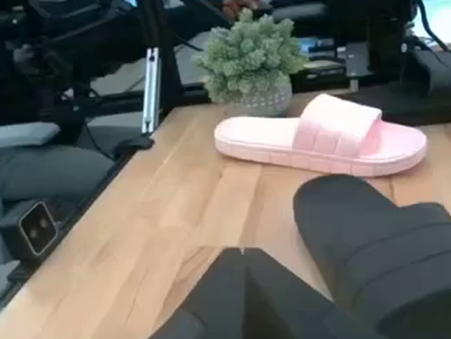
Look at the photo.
<question>Which way does the black slide seen at column 450, row 89 slide in the picture if it's pulled away from the pink slide seen at column 337, row 139, left or right?
[A] right [B] left</question>
<answer>[A]</answer>
<question>In standard image pixel coordinates, would the check x(the pink slide seen at column 337, row 139) > x(the black slide seen at column 450, row 89) pass?
[A] no [B] yes</question>
<answer>[A]</answer>
